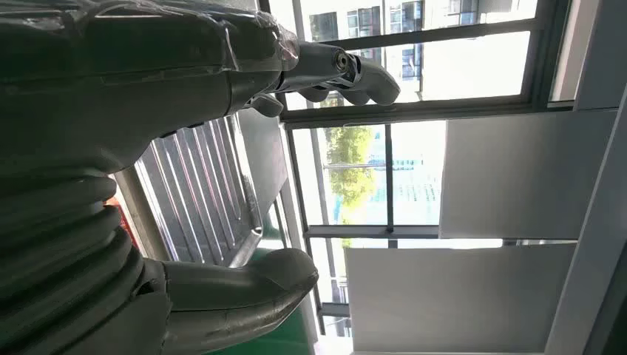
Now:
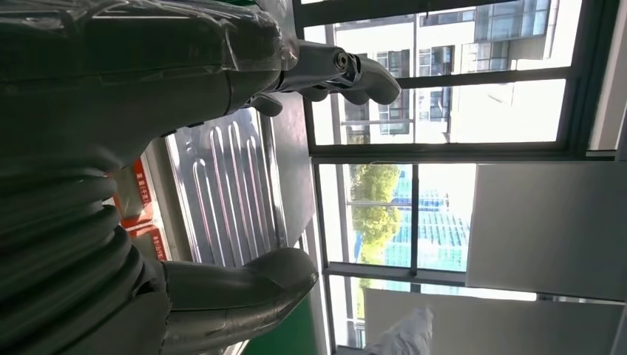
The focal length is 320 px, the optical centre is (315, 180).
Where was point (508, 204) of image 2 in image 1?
[477, 158]
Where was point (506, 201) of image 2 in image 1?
[476, 155]
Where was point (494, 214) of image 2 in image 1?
[464, 168]
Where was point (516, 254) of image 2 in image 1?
[485, 205]
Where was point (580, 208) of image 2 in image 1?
[543, 158]
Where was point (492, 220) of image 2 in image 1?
[463, 175]
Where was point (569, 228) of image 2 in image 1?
[532, 177]
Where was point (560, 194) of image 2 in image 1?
[525, 145]
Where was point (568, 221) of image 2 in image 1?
[532, 171]
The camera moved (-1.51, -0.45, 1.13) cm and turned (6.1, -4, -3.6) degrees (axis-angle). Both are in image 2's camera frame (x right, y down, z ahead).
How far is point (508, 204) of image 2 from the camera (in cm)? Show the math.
Same point in image 1: (477, 158)
Lens distortion: small
With the camera's turn undone = (477, 158) rotated by (-6.1, 4, 3.6) degrees = (506, 203)
Disparity in x = 506 - 508 = -2 px, too small to triangulate
Depth ~ 254.1 cm
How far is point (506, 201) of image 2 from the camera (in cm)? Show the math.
Same point in image 1: (476, 155)
Lens distortion: small
With the camera's turn undone = (476, 155) rotated by (-6.1, 4, 3.6) degrees = (505, 200)
Disparity in x = 505 - 506 = -1 px, too small to triangulate
Depth ~ 254.1 cm
